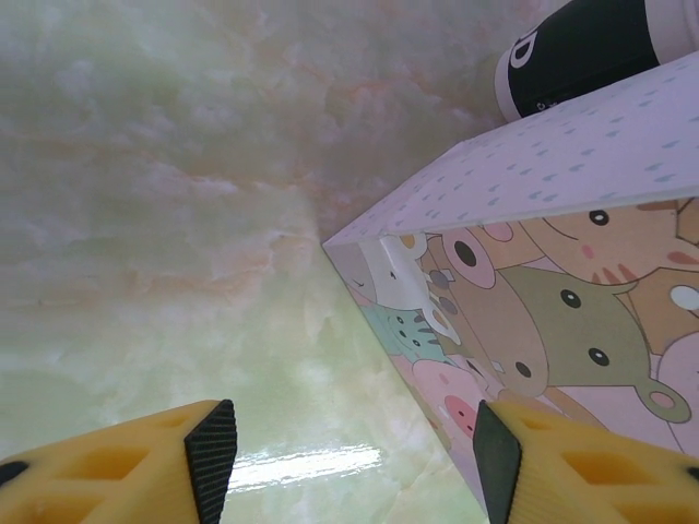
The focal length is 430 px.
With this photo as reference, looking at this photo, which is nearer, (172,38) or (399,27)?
(172,38)

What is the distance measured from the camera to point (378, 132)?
0.739 feet

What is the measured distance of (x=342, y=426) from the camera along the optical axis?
20.9 cm

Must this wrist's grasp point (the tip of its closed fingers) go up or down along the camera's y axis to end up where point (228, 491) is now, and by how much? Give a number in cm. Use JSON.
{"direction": "down", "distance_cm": 6.9}

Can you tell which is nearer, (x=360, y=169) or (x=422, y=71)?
(x=360, y=169)

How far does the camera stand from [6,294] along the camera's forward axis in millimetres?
149

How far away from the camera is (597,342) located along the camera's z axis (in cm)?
10.6

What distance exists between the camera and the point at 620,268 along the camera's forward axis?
91 mm

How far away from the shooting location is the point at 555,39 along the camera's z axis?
0.741 feet

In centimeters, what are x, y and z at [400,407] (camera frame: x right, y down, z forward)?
(2.7, 7.7, 22.6)

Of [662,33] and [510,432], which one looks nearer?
[510,432]

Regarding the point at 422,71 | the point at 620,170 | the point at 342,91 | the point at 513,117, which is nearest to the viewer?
the point at 620,170

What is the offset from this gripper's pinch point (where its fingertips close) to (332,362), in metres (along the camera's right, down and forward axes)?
(-0.009, 0.019, 0.113)

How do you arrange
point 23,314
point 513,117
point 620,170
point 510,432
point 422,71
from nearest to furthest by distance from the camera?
point 510,432 < point 620,170 < point 23,314 < point 422,71 < point 513,117

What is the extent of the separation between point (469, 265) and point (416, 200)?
0.169ft

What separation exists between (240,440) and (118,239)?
9.8cm

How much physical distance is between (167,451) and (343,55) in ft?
0.667

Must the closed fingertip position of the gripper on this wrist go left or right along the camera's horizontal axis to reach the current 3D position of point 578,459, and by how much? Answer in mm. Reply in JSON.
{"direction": "right", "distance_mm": 36}

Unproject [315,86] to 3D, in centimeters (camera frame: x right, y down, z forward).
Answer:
(-1.7, -8.5, 20.9)

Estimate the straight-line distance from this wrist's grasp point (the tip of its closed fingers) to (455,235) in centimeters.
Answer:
5.8

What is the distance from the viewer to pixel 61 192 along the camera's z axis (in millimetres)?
157

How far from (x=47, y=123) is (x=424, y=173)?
163mm

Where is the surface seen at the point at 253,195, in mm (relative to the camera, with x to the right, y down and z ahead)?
(-43, -29, 192)

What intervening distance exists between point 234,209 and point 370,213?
64mm

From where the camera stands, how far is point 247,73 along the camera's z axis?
0.193 metres

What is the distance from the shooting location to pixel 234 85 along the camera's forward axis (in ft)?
0.623

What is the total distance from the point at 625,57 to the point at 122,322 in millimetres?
246
